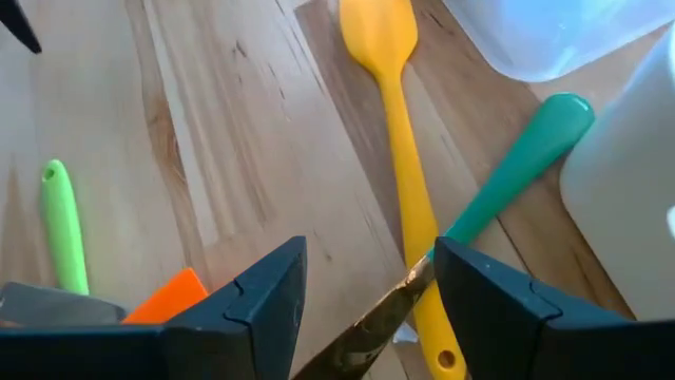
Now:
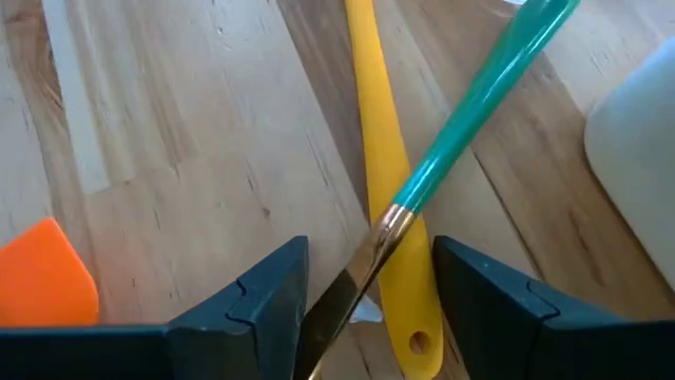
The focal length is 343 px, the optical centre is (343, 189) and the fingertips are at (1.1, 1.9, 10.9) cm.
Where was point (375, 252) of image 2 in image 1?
[407, 283]
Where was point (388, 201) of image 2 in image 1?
[421, 252]
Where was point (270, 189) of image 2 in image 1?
[331, 240]
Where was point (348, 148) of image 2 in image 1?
[387, 208]
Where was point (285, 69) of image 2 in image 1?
[337, 144]
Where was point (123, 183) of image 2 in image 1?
[228, 237]
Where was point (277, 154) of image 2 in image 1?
[335, 214]
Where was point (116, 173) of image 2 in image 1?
[223, 230]
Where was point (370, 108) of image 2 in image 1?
[403, 173]
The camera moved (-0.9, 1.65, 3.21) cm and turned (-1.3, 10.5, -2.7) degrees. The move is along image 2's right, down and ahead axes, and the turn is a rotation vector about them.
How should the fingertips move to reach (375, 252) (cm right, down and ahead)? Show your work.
In image 1: (407, 283)
Lens distortion: small
With the camera's turn undone = (407, 283) rotated by (1.3, -10.5, 2.7) degrees = (339, 275)
Parallax in x = 339 - 375 = -36 px
Pixels from centre = 339 - 343 = -4 px
Depth = (focal length * move right - pixels from centre * move ahead) / parallax = (343 * (-0.9) - (-4) * 3.21) / (-36) = (-308.7 - (-12.84)) / (-36) = -295.86 / (-36) = 8.2 cm
Right of the camera = (x - centre x) * depth / focal length = (375 - 343) * 8.2 / 343 = 0.8 cm
Down from the camera = (y - centre y) * depth / focal length = (252 - 189) * 8.2 / 343 = 1.5 cm
From the fingertips = (right, down, depth) - fingertips = (0.8, 1.5, 8.2) - (1.1, 1.9, 10.9) = (-0.3, -0.4, -2.7) cm
Is that point where the fingertips would close? maybe
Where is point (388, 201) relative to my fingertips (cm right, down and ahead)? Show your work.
In image 1: (421, 252)
Lens distortion: small
With the camera's turn undone = (421, 252) rotated by (1.3, -10.5, 2.7) degrees = (354, 245)
Parallax in y = 245 - 201 = 44 px
Pixels from centre = 245 - 189 = 56 px
Depth = (focal length * move down - pixels from centre * move ahead) / parallax = (343 * 1.65 - 56 * 3.21) / 44 = (565.95 - 179.76) / 44 = 386.19 / 44 = 8.8 cm
Right of the camera = (x - centre x) * depth / focal length = (388 - 343) * 8.8 / 343 = 1.2 cm
Down from the camera = (y - centre y) * depth / focal length = (201 - 189) * 8.8 / 343 = 0.3 cm
From the fingertips = (right, down, depth) - fingertips = (1.2, 0.3, 8.8) - (1.1, 1.9, 10.9) = (0.1, -1.6, -2.1) cm
Is that point where the fingertips would close? no
